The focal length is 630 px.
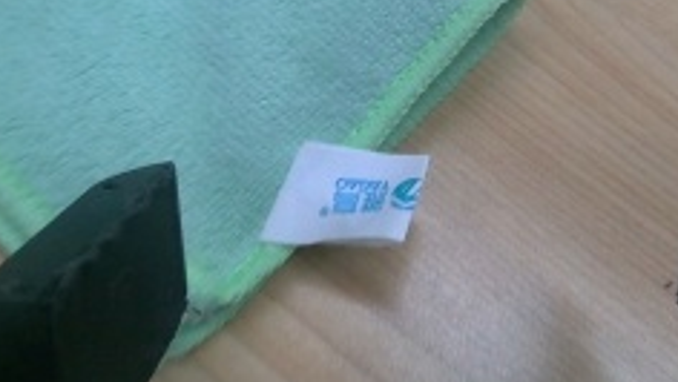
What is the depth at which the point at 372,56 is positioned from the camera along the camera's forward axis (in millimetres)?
142

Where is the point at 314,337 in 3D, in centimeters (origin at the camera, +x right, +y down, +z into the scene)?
(-0.5, 3.0, 13.1)

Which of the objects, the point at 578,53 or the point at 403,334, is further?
the point at 578,53

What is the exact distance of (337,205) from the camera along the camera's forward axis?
0.420 ft

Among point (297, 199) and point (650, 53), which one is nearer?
point (297, 199)

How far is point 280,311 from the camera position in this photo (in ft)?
0.438

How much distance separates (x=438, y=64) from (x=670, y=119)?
5.9 centimetres

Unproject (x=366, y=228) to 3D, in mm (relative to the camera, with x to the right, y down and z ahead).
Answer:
(6, 7, 124)

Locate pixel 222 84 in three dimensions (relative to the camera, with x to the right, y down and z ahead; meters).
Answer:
(-0.027, -0.025, 0.146)

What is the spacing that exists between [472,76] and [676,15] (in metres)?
0.059

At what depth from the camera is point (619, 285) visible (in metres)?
0.131

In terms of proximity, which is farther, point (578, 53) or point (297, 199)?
point (578, 53)

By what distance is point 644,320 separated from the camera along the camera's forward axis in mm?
128

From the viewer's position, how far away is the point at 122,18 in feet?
0.504

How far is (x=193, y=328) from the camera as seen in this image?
0.132 metres

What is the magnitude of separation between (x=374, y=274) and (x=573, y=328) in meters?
0.043

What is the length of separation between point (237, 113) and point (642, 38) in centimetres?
10.5

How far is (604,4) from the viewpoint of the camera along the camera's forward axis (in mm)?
161

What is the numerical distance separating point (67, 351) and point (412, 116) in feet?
0.323

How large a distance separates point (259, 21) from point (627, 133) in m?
0.092

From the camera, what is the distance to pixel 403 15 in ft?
0.470
